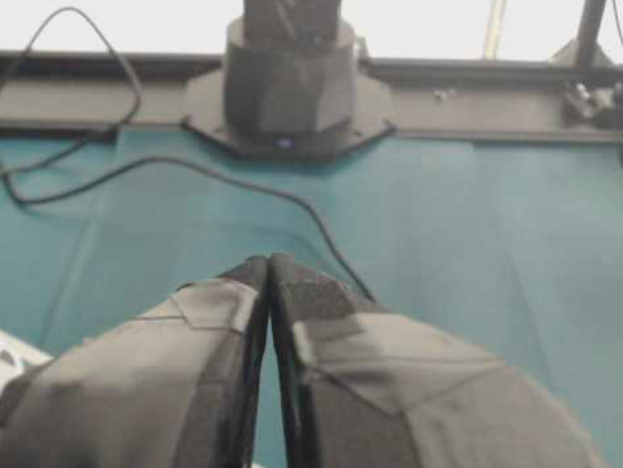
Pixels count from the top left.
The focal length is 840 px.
**Find the distance between pixel (574, 358) and the camera. No need to be exact.**
57 cm

**Estimate depth: pixel (224, 257). No need to be exact.**
64 cm

**Could you estimate how far pixel (294, 72) is from the camera? No need to be exact.**
74 cm

**Depth estimate for pixel (72, 149), please. No need to be exact.**
76 cm

